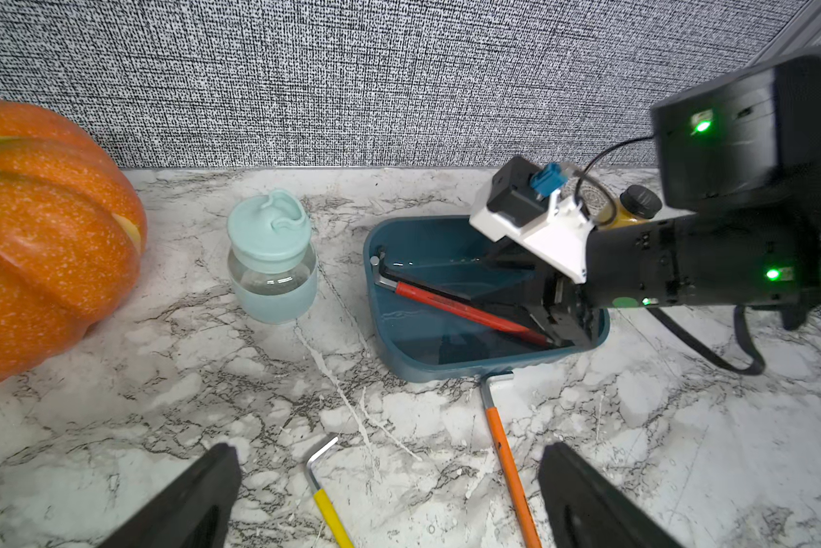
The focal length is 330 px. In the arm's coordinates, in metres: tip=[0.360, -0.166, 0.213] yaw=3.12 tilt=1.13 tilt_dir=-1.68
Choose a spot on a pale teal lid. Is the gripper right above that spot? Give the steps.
Pale teal lid: at (268, 221)
Going straight down, the gripper lands at: (336, 507)
Offset right in the image ≈ -0.076 m
Offset up in the image ≈ 0.170 m
Image right, in the arm's axes = (cos(yaw), sin(yaw)) = (cos(3.12), sin(3.12)) = (-1.000, 0.022)
Image up, in the arm's axes = (-sin(yaw), cos(yaw)) = (-0.022, -1.000)
Move = offset right * image right + offset up * image up = -0.076 * (-1.000, 0.022) + 0.170 * (-0.022, -1.000) = (0.072, -0.172) m
Target = tip + move = (0.360, -0.166) + (0.072, -0.172) = (0.432, -0.338) m
Length of the move = sqrt(0.072^2 + (-0.172)^2) = 0.186 m
Lined up (within 0.02 m)? 0.186 >= 0.02, so no
